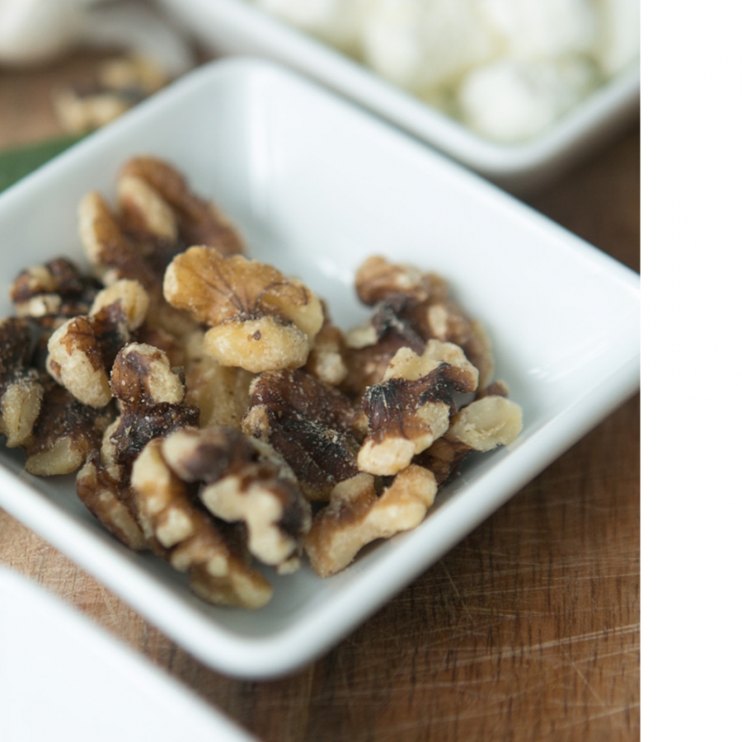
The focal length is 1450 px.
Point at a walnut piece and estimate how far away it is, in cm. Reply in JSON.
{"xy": [132, 434], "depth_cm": 22.2}
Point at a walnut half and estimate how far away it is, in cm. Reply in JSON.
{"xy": [191, 536], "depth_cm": 21.0}
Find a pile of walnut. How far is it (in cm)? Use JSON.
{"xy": [228, 394], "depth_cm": 23.2}
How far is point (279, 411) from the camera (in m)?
0.22
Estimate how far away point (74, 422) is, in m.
0.23
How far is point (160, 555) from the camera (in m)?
0.21
